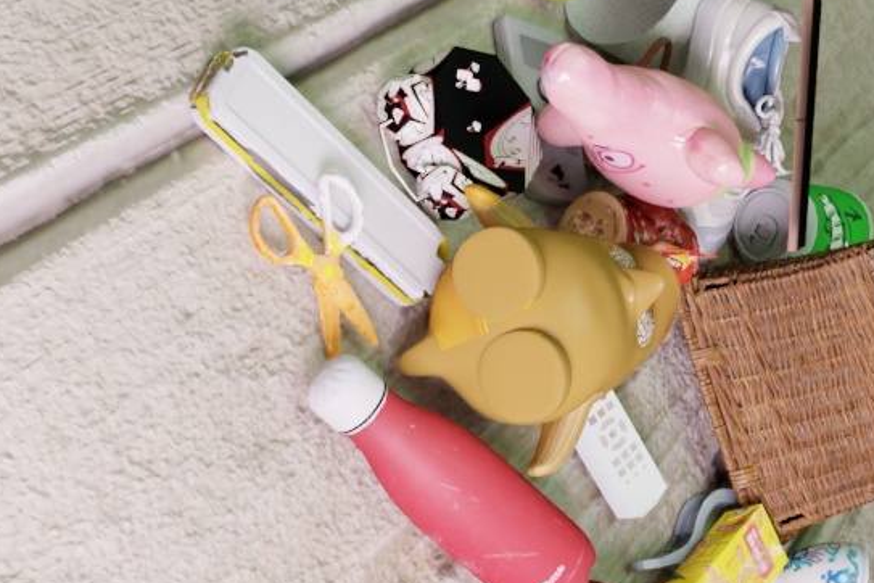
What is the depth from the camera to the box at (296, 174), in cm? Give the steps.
Opposite edges: (206, 67), (435, 287)
Physical size across the view ~ 21.1 cm
Size in the image = sqrt((435 - 206)**2 + (287 - 67)**2) = 318 px
Focal length ~ 1480 px
Depth = focal length * physical size / size in the image = 1480 * 21.1 / 318 = 98.2 cm
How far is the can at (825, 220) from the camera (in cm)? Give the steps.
Opposite edges: (732, 234), (870, 212)
Physical size across the view ~ 13.4 cm
Size in the image = sqrt((870 - 732)**2 + (234 - 212)**2) = 140 px
Depth = focal length * physical size / size in the image = 1480 * 13.4 / 140 = 141.7 cm
